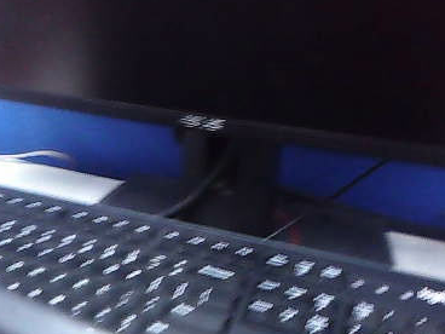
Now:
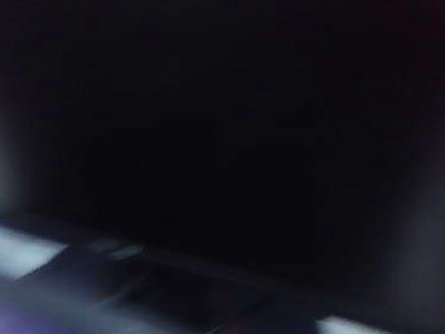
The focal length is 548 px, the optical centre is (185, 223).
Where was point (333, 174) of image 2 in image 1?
[426, 5]
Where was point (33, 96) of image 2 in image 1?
out of view
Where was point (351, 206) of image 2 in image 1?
[441, 38]
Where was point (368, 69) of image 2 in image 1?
out of view
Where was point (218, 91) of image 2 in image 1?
out of view
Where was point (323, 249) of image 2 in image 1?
[411, 91]
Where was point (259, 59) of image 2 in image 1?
out of view
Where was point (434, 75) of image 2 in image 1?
out of view
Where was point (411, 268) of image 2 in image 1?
out of view
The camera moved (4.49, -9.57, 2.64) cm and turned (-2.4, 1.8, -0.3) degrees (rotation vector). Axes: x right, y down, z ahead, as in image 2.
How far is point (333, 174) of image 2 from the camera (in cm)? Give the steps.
In image 1: (426, 5)
Lens distortion: small
Without the rotation = (426, 5) rotated by (2.4, -1.8, 0.3) degrees = (411, -18)
Parallax in y = -18 - 174 = -192 px
Pixels from centre = -18 - 223 = -241 px
Depth = (focal length * move down - pixels from centre * move ahead) / parallax = (548 * (-9.57) - (-241) * 2.64) / (-192) = (-5244.36 - (-636.24)) / (-192) = -4608.12 / (-192) = 24.0 cm
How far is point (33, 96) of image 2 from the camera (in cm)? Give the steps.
In image 1: out of view, so can't triangulate
Estimated depth ~ 28.3 cm
